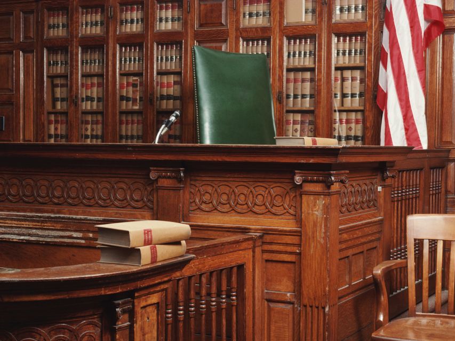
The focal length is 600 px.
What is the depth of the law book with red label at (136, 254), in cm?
152.9
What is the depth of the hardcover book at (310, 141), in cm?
249.8
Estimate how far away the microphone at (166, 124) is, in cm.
313.3
